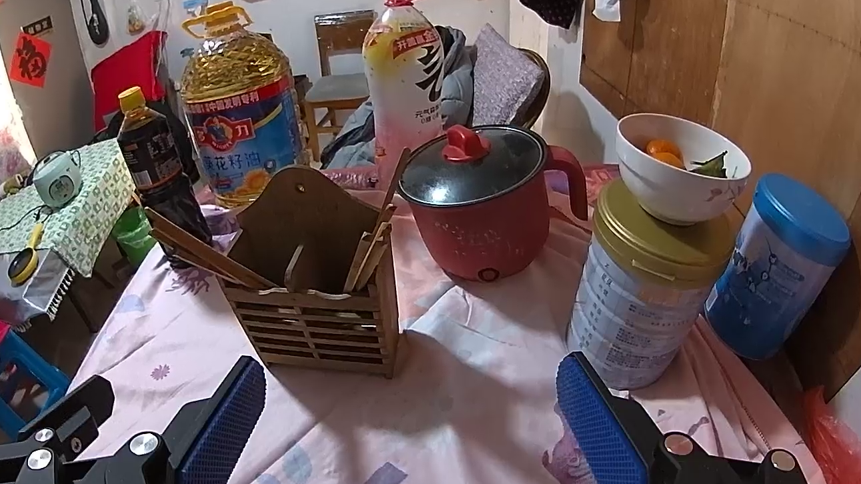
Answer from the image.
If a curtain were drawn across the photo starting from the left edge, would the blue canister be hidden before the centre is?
no
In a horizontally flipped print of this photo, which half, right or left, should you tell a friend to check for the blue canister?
left
